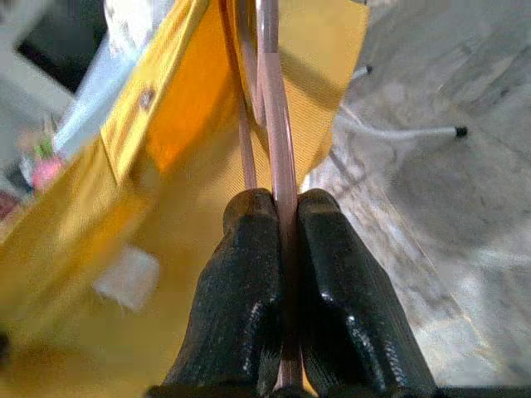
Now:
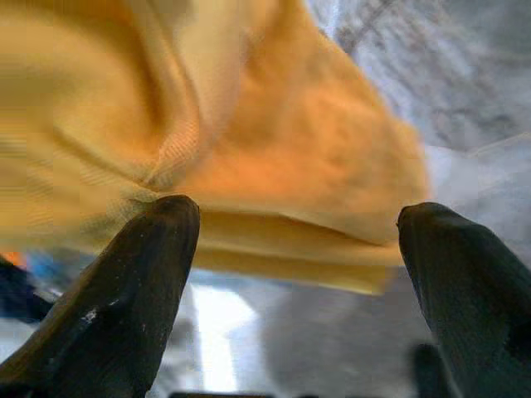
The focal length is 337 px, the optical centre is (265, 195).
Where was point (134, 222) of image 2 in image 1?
on the gripper
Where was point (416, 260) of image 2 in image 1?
on the gripper
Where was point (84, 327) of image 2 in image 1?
on the gripper
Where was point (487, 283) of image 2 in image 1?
on the gripper
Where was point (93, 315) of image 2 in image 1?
on the gripper
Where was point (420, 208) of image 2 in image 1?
on the gripper
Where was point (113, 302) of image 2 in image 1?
on the gripper
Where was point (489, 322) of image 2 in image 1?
on the gripper
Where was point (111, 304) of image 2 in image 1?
on the gripper
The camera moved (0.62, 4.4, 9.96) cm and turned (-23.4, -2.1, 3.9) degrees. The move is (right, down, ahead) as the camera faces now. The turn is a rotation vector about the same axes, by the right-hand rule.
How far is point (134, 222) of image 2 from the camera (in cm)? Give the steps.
In image 1: it moves with the camera, so can't triangulate
Estimated depth ≈ 7.5 cm
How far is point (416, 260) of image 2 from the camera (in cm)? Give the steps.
In image 1: it moves with the camera, so can't triangulate
Estimated depth ≈ 9.1 cm
